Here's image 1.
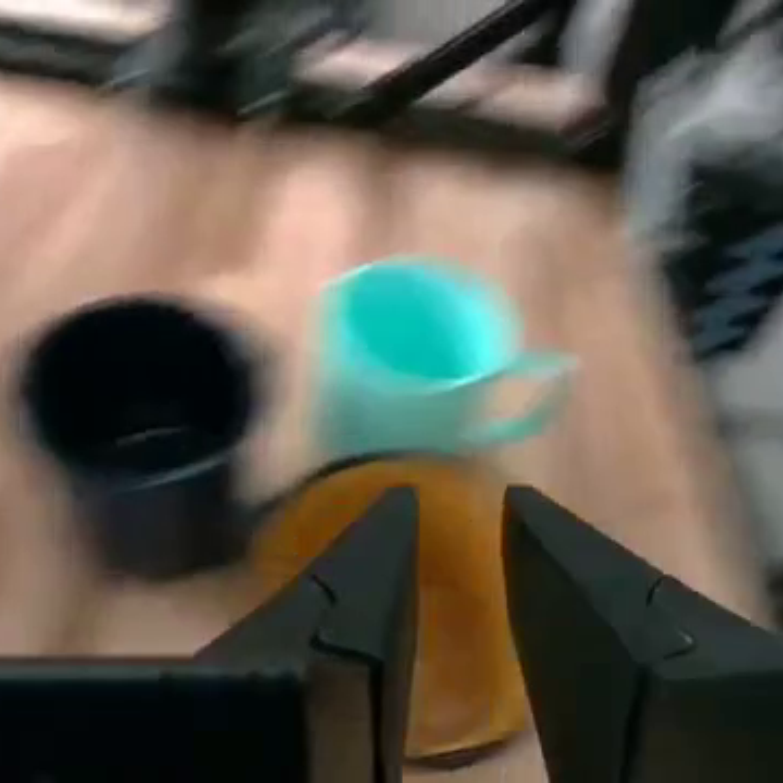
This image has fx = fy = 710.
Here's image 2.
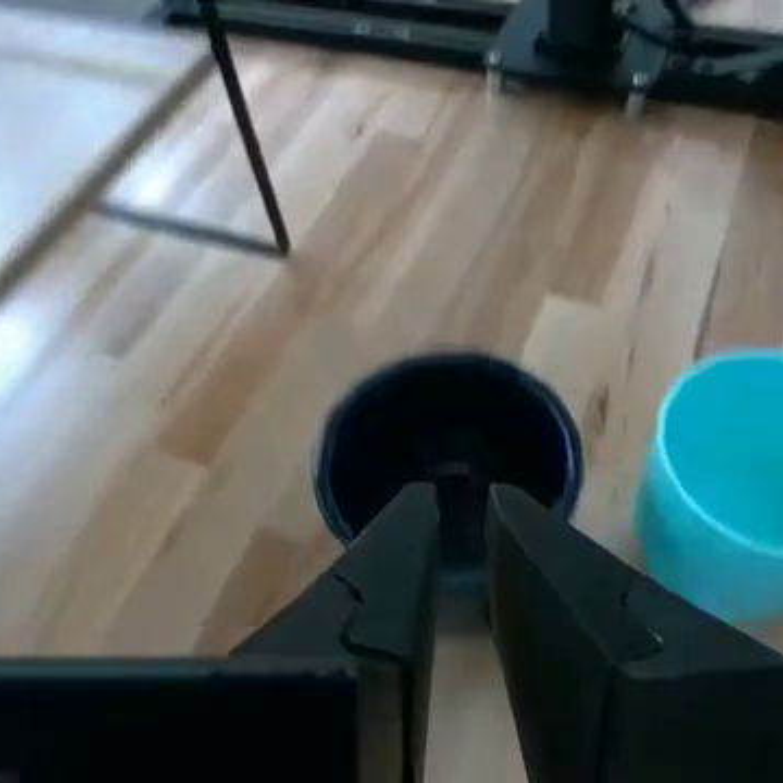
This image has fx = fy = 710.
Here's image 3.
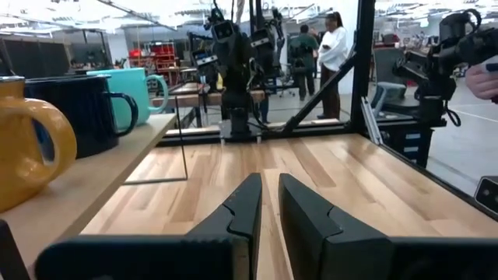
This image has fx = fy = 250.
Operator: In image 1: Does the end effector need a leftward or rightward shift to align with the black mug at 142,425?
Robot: left
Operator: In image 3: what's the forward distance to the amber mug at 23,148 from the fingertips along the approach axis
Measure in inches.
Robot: 3.5
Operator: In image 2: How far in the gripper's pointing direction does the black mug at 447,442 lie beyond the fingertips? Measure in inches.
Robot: 8.5
